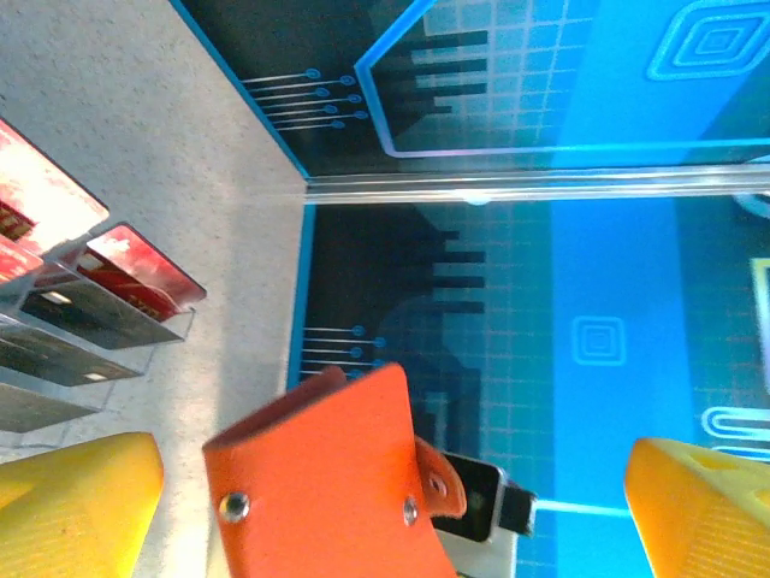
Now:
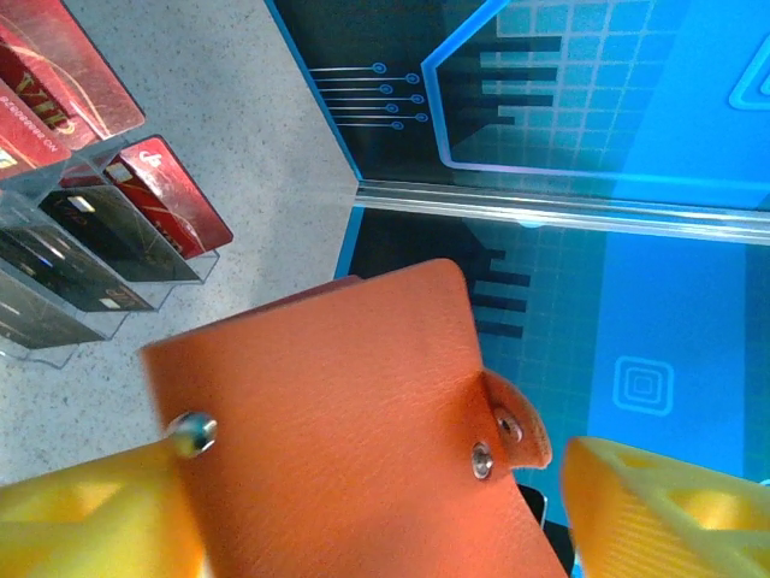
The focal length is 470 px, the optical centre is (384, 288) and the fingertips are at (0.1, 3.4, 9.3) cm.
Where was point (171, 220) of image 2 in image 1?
[145, 292]
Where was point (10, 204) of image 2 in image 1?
out of view
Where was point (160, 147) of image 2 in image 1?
[126, 232]
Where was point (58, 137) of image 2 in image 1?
[24, 247]
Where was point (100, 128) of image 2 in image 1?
[66, 230]
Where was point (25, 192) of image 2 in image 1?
[3, 298]
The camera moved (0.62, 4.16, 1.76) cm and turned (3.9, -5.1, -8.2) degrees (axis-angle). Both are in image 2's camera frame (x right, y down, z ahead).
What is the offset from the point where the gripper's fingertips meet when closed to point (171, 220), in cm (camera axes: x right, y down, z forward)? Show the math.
Same point in image 1: (145, 292)
Lens distortion: small
Without the rotation = (145, 292) rotated by (-3.9, 5.1, 8.2) degrees = (195, 293)
Disparity in y = 293 - 220 = 73 px
Pixels from centre = 293 - 288 = 5 px
Depth = (focal length × move down - pixels from centre × move ahead) / disparity = (470 × 4.16 - 5 × 1.76) / 73 = (1955.2 - 8.8) / 73 = 1946.4 / 73 = 26.7 cm
Right of the camera = (x - centre x) × depth / focal length = (171 - 384) × 26.7 / 470 = -12.1 cm
Down from the camera = (y - centre y) × depth / focal length = (220 - 288) × 26.7 / 470 = -3.9 cm
From the fingertips = (right, down, depth) - fingertips = (-12.1, -3.9, 26.7) - (0.1, 3.4, 9.3) = (-12.2, -7.3, 17.4) cm
Between the fingers? no
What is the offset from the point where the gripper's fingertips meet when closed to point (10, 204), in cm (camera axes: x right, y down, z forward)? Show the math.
Same point in image 1: out of view, so can't triangulate
Depth by eye ≈ 21.0 cm
Right of the camera ≈ -17.0 cm
Down from the camera ≈ -3.8 cm
From the fingertips = (right, down, depth) - fingertips = (-17.0, -3.8, 21.0) - (0.1, 3.4, 9.3) = (-17.1, -7.2, 11.7) cm
Between the fingers? no
